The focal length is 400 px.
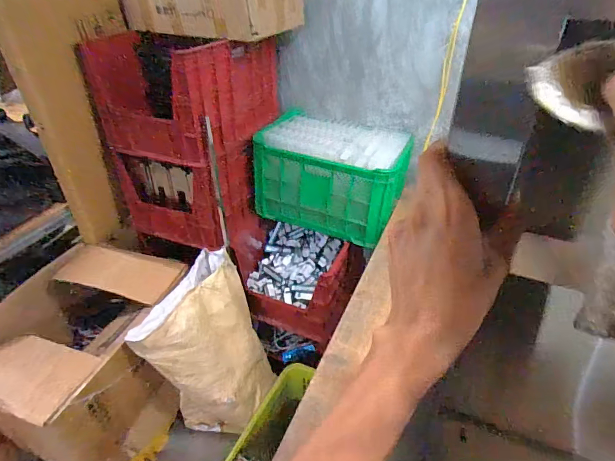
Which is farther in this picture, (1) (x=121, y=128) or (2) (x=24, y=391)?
(1) (x=121, y=128)

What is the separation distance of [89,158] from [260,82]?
0.63m

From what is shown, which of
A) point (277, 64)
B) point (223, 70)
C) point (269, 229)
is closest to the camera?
point (223, 70)

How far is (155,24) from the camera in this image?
1.27m

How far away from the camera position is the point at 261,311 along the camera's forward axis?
160.6 centimetres

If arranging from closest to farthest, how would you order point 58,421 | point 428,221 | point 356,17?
point 428,221 < point 58,421 < point 356,17

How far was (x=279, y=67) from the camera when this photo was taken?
59.87 inches

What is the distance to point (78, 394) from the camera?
3.620ft

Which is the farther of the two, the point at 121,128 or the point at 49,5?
the point at 121,128

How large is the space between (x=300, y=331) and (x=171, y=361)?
551 millimetres

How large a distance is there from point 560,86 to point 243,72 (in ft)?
4.06

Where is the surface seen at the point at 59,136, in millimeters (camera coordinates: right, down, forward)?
(-753, -286, 1226)

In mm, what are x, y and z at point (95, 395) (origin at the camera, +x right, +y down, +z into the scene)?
(-607, 474, 1160)

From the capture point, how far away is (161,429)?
142.5 cm

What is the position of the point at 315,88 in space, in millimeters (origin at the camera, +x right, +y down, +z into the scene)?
(31, -537, 1530)

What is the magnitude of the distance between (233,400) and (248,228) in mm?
606

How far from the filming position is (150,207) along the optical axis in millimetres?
1455

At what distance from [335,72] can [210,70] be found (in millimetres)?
505

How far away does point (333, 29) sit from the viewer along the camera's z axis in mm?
1405

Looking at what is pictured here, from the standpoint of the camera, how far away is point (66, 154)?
4.162 ft

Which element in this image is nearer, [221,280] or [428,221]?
[428,221]

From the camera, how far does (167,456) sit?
4.799 feet

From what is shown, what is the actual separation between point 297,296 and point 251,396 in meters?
0.40
